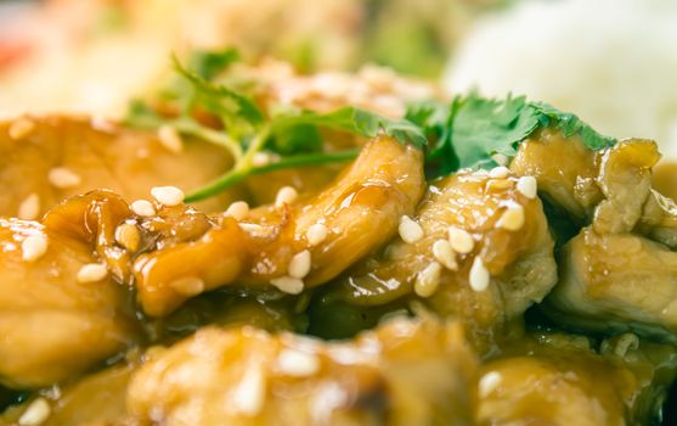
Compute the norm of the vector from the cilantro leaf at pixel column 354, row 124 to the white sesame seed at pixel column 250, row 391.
Straight line: 4.1 cm.

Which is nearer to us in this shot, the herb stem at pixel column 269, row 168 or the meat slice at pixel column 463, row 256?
Should be the meat slice.

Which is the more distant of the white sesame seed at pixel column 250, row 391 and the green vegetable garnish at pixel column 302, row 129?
That's the green vegetable garnish.

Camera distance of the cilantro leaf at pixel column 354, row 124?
About 12.5 cm.

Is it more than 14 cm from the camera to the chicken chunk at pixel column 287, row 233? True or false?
False.

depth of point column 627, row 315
It's 11.0 cm away.

